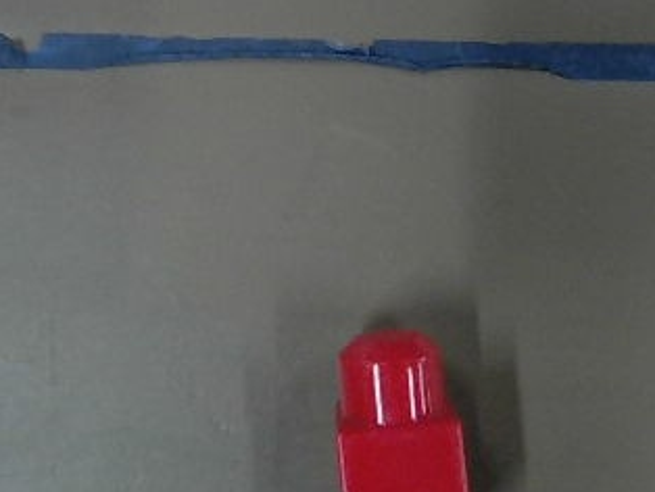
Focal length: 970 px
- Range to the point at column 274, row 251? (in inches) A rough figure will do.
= 10
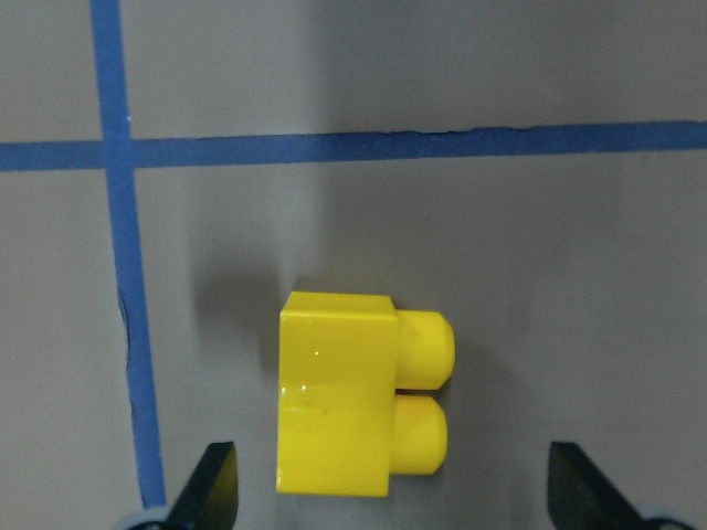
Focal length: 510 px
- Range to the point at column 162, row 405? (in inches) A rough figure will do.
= 8
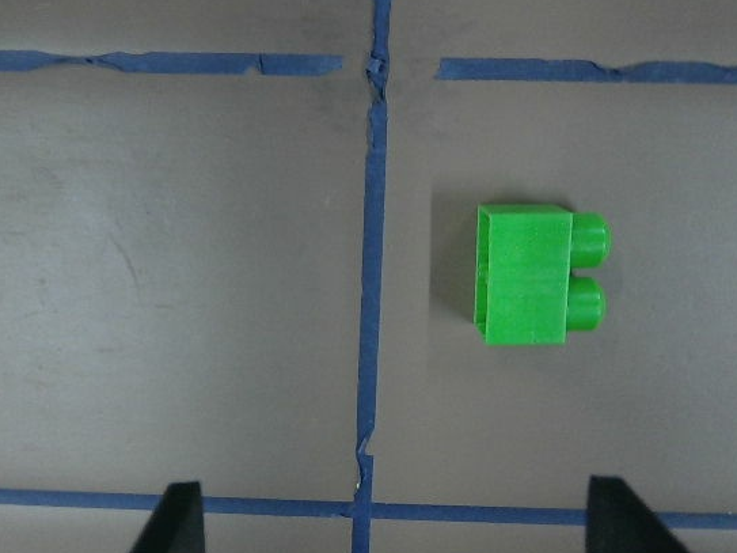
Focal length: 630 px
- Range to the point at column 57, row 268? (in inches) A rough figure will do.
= 13
